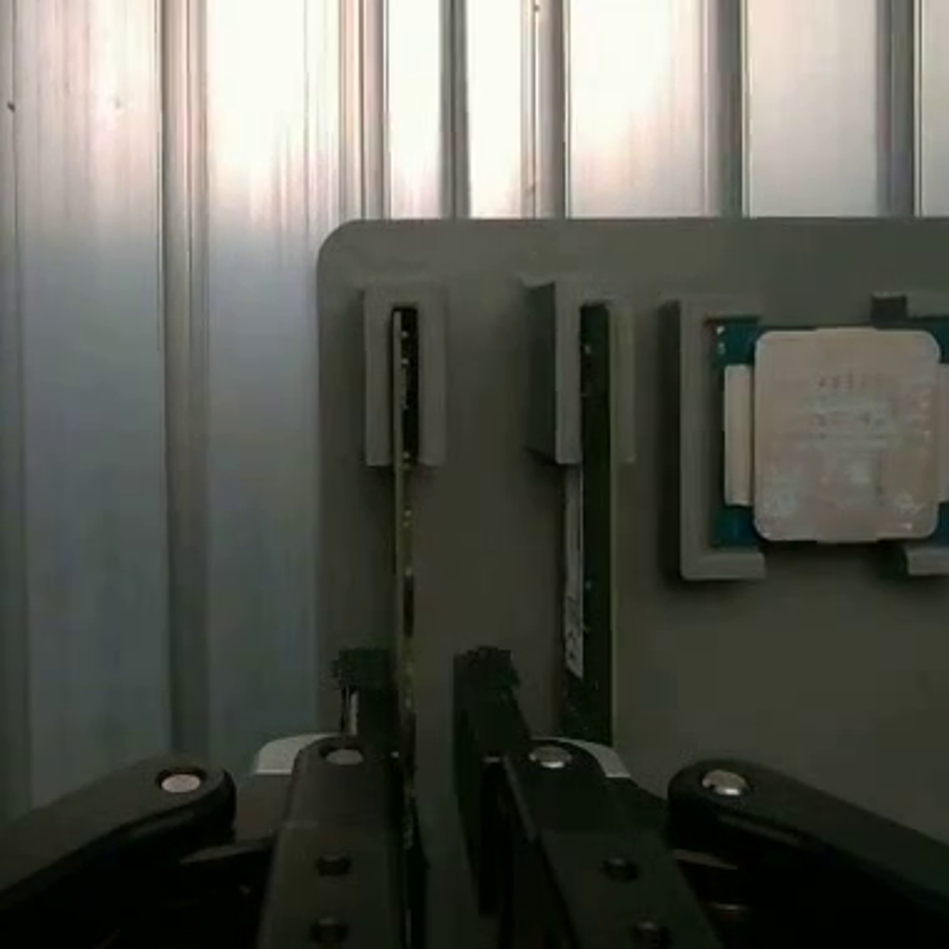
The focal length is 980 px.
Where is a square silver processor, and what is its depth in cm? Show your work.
Position in the image: (853, 414)
Opposite edges: (854, 330), (854, 541)
Apparent span = 541 - 330 = 211 px
Physical span ~ 4.3 cm
Depth = focal length * physical span / apparent span = 980 * 4.3 / 211 = 20.0 cm
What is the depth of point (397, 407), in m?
0.183
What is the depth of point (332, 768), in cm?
10.5
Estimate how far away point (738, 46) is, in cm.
21.8
